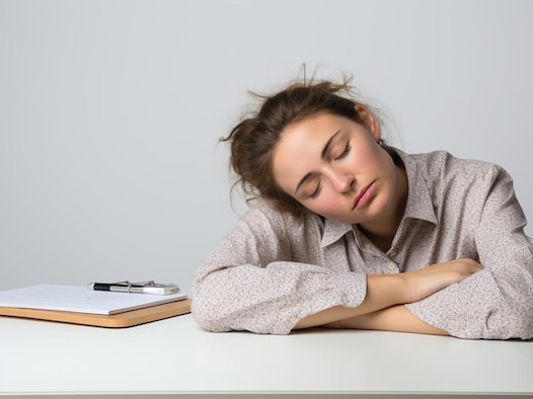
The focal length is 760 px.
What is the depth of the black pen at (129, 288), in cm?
165.5
